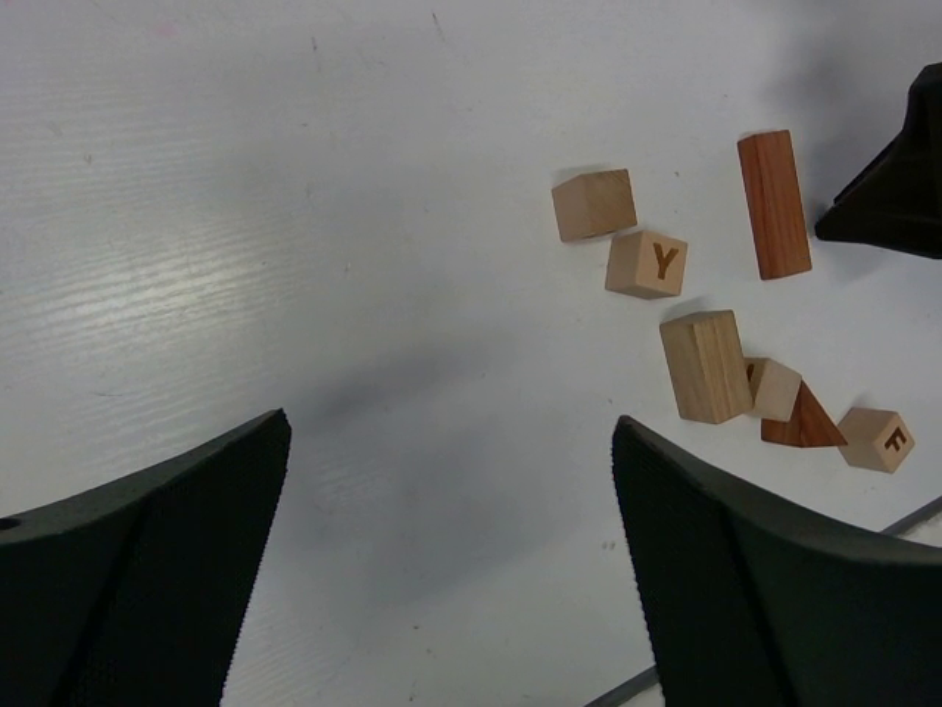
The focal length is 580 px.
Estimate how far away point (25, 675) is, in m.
0.066
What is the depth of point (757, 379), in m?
0.336
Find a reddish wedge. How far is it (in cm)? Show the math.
Location: (804, 424)
Edges: (779, 444), (824, 412)
Size in pixels = sqrt((824 - 779)**2 + (444 - 412)**2) = 55 px
Real size ~ 3.3 cm
Distance from the camera = focal length * real size / size in pixels = 580 * 3.3 / 55 = 34.8 cm
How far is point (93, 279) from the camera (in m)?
0.240
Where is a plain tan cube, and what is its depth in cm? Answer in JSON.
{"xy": [592, 205], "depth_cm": 29.0}
